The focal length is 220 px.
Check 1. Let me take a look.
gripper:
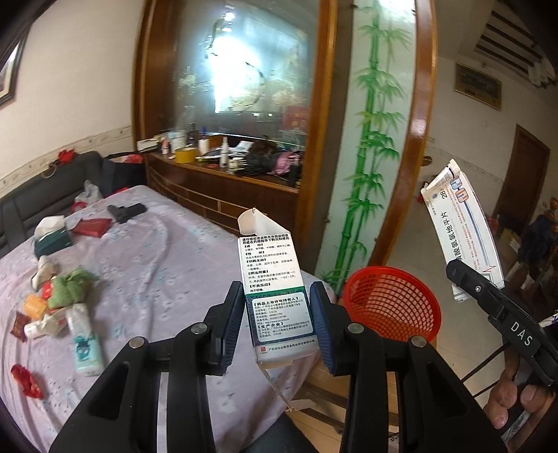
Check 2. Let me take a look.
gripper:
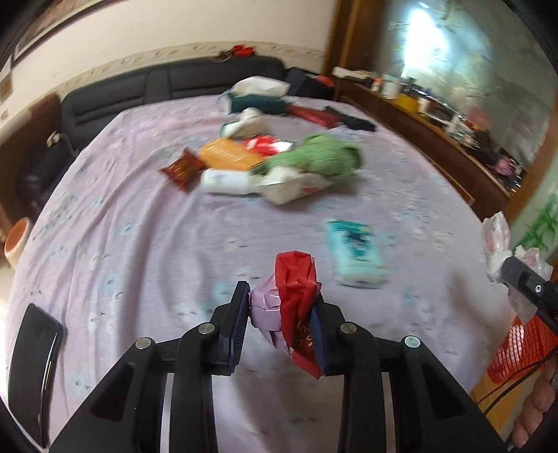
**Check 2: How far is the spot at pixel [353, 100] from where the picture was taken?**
About 1001 millimeters.

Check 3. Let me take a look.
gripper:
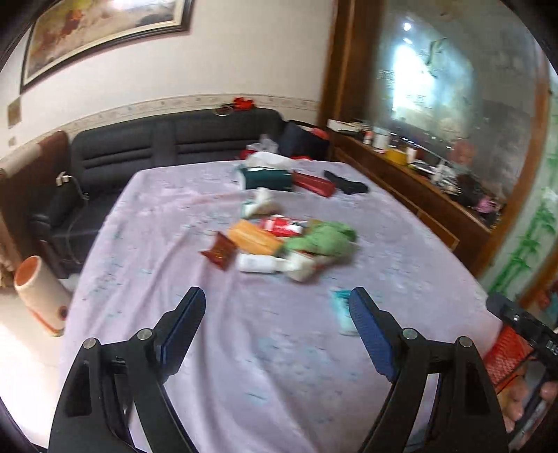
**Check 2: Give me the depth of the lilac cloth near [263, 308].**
Roughly 102 millimeters from the viewpoint.

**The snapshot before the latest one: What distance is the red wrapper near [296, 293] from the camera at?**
The depth is 95 millimeters.

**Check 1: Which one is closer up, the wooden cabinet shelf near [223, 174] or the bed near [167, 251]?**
I'd say the bed.

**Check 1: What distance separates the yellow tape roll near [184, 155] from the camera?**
Roughly 812 millimeters.

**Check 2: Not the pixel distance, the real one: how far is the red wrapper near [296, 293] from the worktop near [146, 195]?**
My estimate is 267 millimeters.

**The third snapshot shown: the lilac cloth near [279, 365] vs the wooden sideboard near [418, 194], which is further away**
Looks like the wooden sideboard.

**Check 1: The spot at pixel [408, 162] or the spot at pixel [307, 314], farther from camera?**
the spot at pixel [408, 162]

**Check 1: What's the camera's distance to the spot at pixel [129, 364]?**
Its depth is about 48 millimeters.

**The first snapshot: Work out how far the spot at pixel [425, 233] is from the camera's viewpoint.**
2310 millimeters or so.

